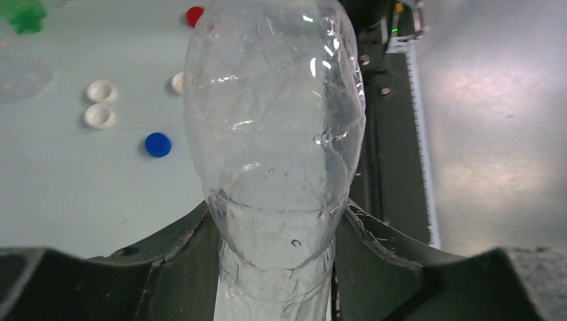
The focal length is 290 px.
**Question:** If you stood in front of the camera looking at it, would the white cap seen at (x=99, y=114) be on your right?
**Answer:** yes

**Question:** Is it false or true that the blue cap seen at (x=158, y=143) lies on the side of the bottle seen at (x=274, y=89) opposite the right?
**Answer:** true

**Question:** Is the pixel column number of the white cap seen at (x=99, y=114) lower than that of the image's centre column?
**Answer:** yes

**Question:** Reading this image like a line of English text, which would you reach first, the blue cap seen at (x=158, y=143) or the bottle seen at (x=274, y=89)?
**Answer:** the blue cap

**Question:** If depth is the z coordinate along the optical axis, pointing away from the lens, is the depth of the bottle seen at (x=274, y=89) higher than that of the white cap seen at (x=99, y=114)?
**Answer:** no

